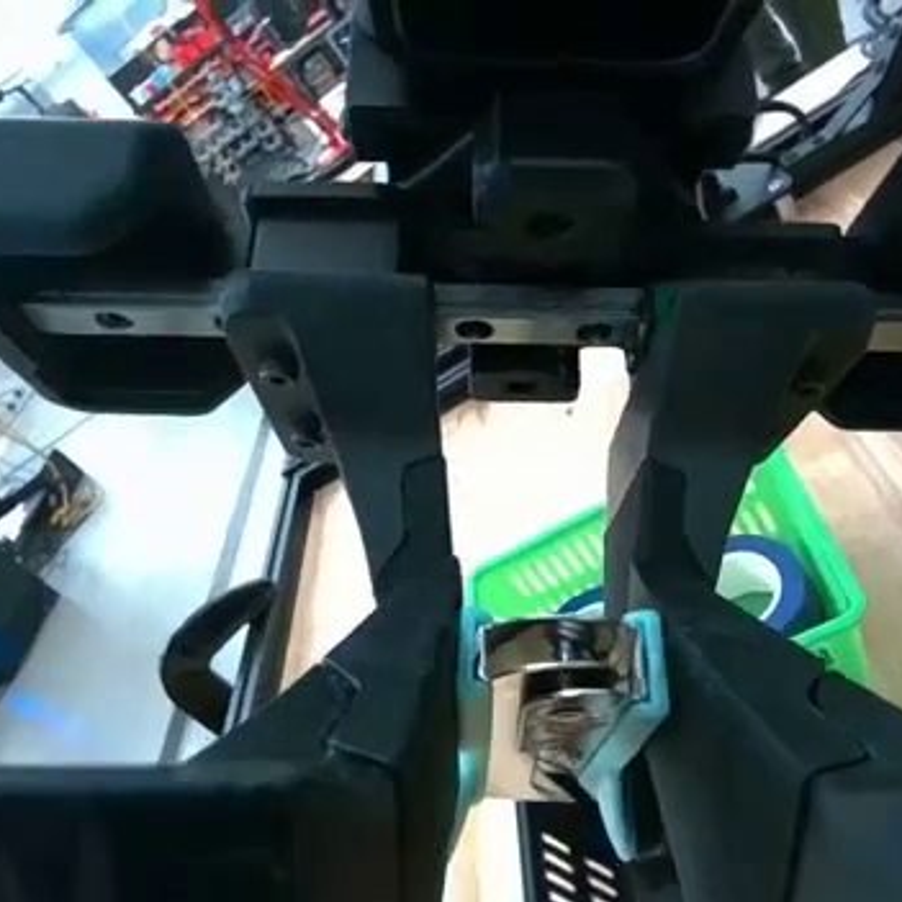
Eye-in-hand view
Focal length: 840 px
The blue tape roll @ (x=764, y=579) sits 25.8 cm from the gripper's fingertips.
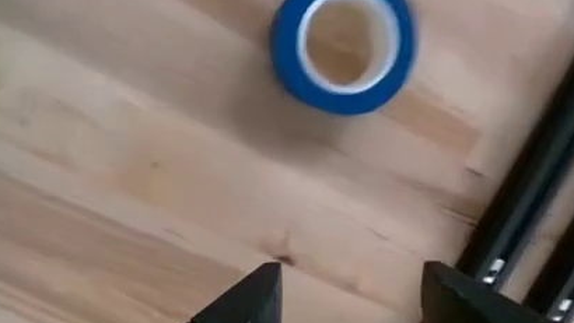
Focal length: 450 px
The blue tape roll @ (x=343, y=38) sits 13.7 cm from the gripper's fingertips.
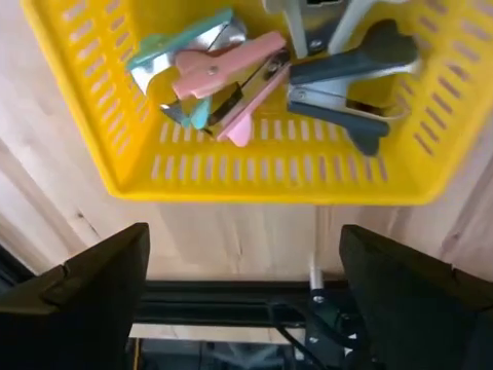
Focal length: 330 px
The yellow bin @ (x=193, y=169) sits 7.1 cm from the gripper's fingertips.
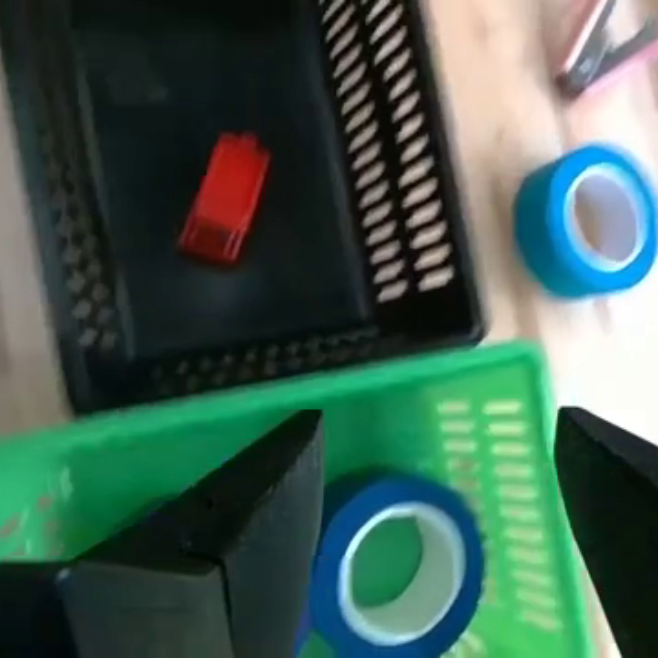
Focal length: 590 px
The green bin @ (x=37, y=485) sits 11.3 cm from the gripper's fingertips.
